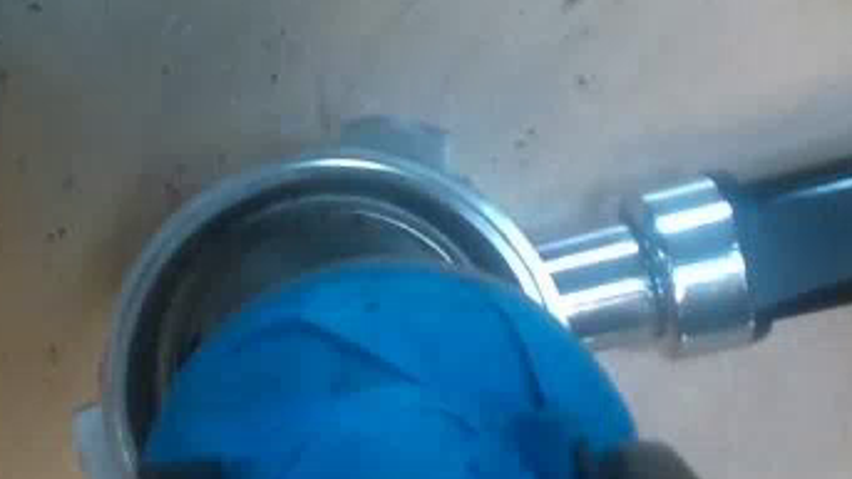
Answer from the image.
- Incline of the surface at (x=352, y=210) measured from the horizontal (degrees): 34 degrees
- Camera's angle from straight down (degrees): 11 degrees
